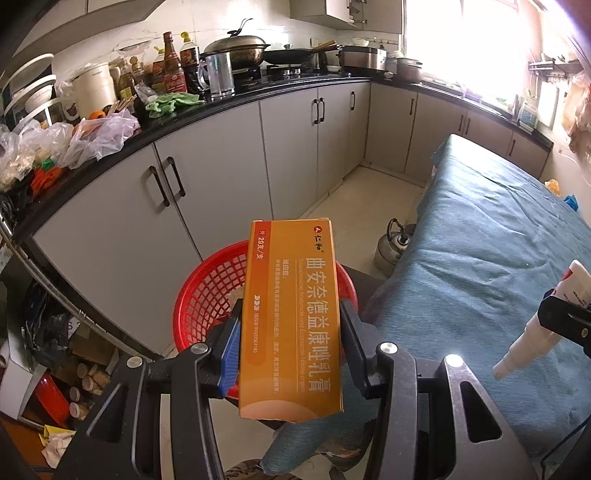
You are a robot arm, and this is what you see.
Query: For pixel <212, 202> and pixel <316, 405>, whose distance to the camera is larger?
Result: pixel <212, 202>
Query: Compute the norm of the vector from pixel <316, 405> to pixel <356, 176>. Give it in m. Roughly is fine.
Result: 1.73
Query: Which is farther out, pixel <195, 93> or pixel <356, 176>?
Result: pixel <356, 176>
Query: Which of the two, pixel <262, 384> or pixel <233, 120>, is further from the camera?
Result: pixel <233, 120>
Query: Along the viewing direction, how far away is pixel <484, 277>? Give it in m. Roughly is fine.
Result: 0.16
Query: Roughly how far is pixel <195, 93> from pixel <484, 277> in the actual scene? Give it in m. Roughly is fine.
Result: 0.89
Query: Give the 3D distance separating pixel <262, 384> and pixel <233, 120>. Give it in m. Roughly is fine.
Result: 0.71
